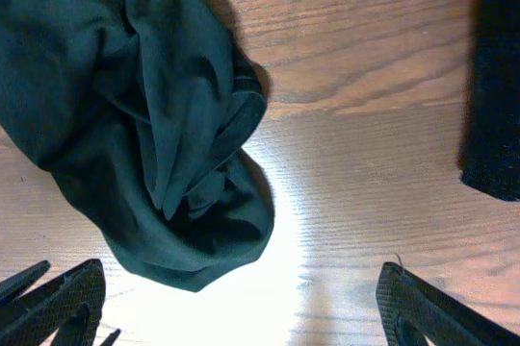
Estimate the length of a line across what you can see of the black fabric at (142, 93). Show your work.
True size: about 19.6 cm
Opposite edges: (47, 169), (223, 29)
Size in the image = sqrt((223 - 47)^2 + (169 - 29)^2) = 225 px
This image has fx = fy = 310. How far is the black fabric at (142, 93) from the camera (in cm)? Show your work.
Depth = focal length * true size / size in the image = 310 * 19.6 / 225 = 27.0 cm
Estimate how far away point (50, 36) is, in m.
0.245
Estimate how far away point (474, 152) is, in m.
0.260
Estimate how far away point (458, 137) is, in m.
0.279
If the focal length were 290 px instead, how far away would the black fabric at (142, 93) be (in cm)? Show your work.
Depth = focal length * true size / size in the image = 290 * 19.6 / 225 = 25.3 cm
